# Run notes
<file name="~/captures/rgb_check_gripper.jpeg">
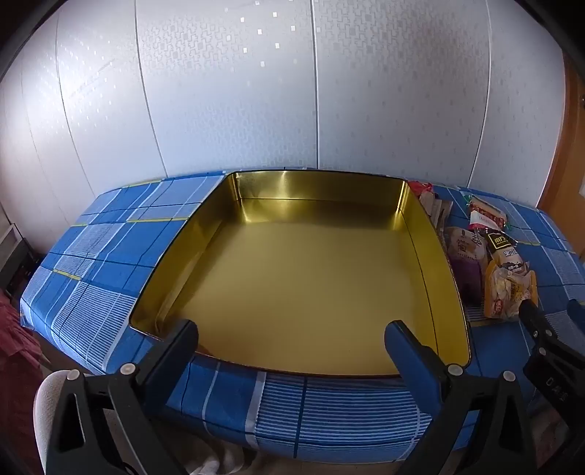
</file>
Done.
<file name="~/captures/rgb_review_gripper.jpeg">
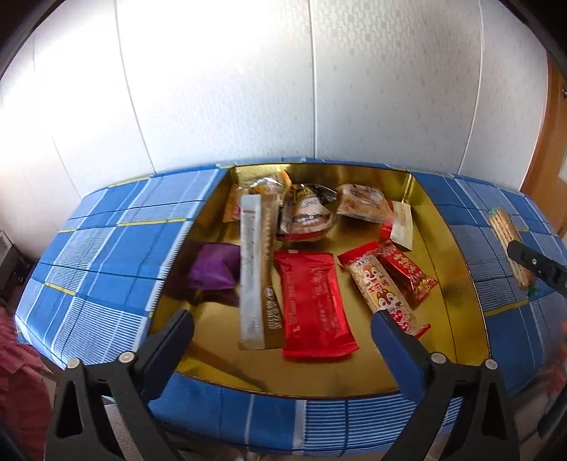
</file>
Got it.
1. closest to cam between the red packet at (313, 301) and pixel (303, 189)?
red packet at (313, 301)
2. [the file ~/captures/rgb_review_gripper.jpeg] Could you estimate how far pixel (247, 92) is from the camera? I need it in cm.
34.6
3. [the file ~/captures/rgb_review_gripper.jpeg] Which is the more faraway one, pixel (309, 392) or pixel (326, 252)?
pixel (326, 252)
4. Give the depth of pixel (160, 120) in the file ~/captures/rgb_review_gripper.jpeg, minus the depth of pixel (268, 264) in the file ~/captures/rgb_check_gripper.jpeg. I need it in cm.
13.0
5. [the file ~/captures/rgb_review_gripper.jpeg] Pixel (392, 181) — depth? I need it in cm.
29.3
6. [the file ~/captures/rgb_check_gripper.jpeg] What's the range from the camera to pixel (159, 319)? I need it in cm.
19.3
